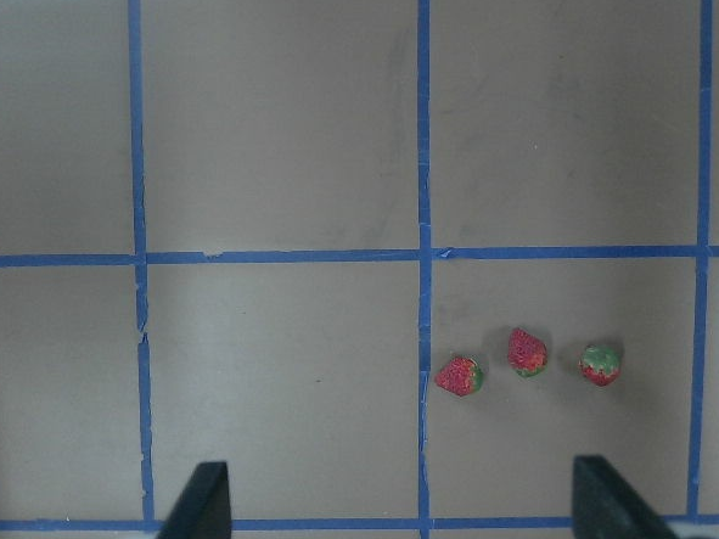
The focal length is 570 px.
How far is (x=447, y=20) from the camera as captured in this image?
1.528ft

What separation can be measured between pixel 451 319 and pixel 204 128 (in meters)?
0.264

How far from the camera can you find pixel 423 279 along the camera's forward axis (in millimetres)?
482

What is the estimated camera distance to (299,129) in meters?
0.472

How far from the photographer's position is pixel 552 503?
49.7 centimetres

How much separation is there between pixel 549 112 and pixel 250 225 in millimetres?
268

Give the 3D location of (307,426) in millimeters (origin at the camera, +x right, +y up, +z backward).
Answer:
(-46, -136, -491)

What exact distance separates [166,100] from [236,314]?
189 millimetres

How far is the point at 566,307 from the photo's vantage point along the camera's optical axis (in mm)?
484

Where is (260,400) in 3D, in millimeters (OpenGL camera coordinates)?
(-85, -114, -489)

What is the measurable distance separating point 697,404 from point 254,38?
1.607ft

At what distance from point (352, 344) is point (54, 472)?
286 millimetres

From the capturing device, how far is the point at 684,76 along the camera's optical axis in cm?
46.9

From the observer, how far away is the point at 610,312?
484mm

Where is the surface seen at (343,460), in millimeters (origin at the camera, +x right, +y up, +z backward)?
(-14, -167, -493)

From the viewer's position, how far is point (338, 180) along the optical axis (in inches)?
18.72

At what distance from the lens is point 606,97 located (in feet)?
1.543

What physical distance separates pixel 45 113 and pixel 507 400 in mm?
463
